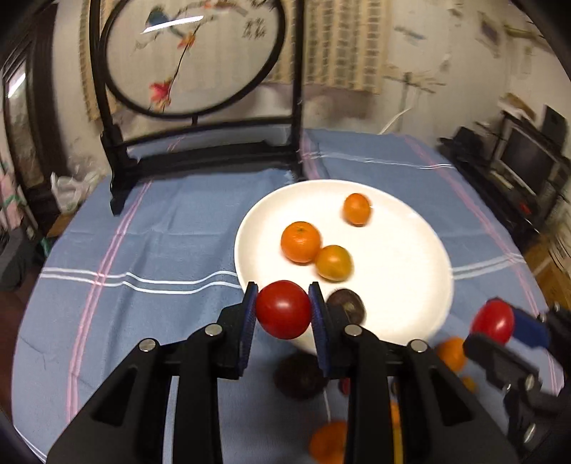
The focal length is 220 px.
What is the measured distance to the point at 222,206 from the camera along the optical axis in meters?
0.326

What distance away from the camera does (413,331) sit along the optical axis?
171mm

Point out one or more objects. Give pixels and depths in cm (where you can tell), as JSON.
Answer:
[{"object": "red tomato", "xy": [283, 309], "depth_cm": 9.9}, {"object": "black-framed embroidered screen", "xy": [193, 57], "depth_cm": 23.1}, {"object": "dark fruit", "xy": [348, 306]}, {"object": "white plate", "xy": [403, 286], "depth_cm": 22.5}]

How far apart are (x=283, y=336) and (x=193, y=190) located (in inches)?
12.52

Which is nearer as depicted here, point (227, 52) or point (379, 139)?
point (227, 52)

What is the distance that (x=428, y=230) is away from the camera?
25.4 cm

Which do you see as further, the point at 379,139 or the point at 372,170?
the point at 379,139

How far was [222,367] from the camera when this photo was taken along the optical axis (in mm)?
66

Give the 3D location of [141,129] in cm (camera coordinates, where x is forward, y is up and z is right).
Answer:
(87.8, 55.3, -74.1)

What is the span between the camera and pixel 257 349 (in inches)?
7.12

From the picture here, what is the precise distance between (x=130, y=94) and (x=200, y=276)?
1.023 feet

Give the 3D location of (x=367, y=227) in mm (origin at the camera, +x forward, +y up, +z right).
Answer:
(292, 10, 119)

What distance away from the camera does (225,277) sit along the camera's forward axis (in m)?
0.222

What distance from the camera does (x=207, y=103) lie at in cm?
29.1

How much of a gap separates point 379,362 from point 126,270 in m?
0.289

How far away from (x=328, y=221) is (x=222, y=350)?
24.7 centimetres

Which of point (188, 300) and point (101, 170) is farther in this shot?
point (101, 170)

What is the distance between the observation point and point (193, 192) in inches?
13.58
